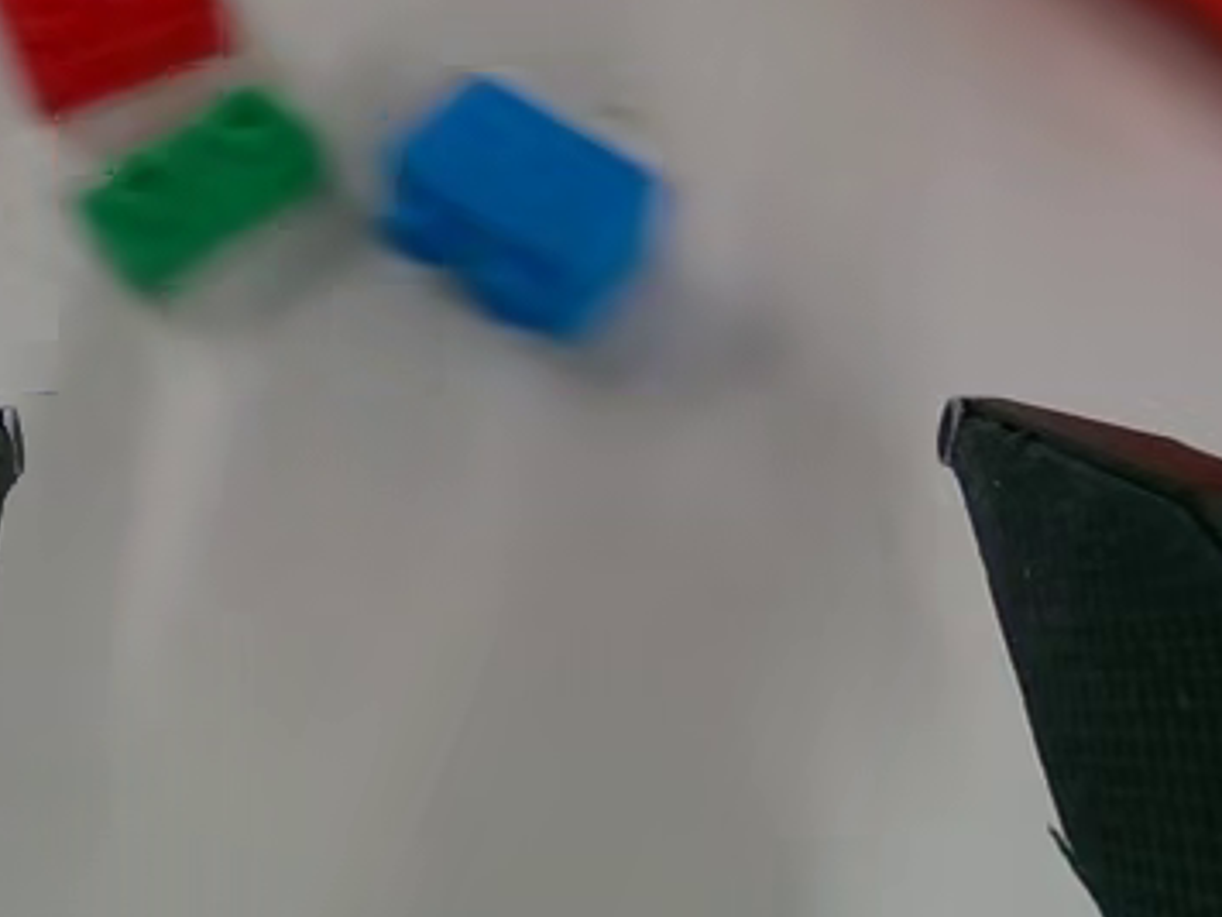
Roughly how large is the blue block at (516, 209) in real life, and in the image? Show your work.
Physical size: about 3.5 cm
Edges: (404, 142), (633, 280)
Size in pixels = sqrt((633 - 404)^2 + (280 - 142)^2) = 267 px
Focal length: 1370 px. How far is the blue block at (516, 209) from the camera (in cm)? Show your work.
Depth = focal length * physical size / size in pixels = 1370 * 3.5 / 267 = 18.0 cm
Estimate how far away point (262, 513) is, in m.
0.17
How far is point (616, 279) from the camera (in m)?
0.18
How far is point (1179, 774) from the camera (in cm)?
7.4
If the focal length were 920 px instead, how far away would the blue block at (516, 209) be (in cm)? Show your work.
Depth = focal length * physical size / size in pixels = 920 * 3.5 / 267 = 12.1 cm
